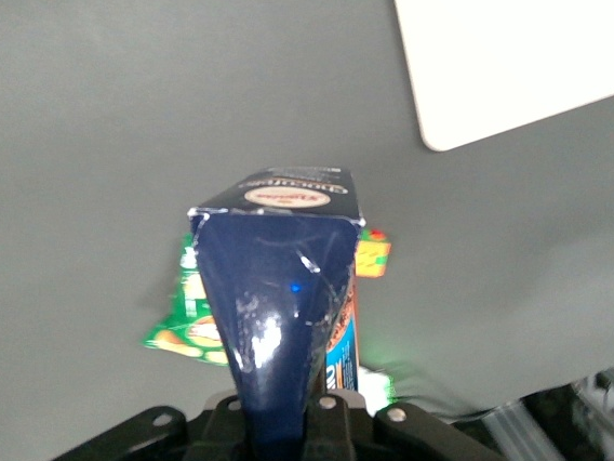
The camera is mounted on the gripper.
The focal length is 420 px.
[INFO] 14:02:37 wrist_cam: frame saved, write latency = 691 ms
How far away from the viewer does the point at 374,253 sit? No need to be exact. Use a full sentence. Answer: In this image, the depth of the point at 374,253 is roughly 0.54 m.
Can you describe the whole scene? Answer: A black gripper at the bottom edge is around a shiny dark blue package with a red and white oval logo, seen against a plain grey surface. Behind the package are a green packet, something yellow and red, and part of a blue printed package. A white, round-cornered object sits in the upper right, and there is some dark clutter in the lower right.
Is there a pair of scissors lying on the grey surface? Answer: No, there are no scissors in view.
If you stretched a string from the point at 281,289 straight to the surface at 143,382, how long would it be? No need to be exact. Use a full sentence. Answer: The vector from the point at 281,289 to the surface at 143,382 has a length of 0.58 m.
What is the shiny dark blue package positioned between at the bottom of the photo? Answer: The black gripper's fingers
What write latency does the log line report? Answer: The log line reports a write latency of 691 ms.
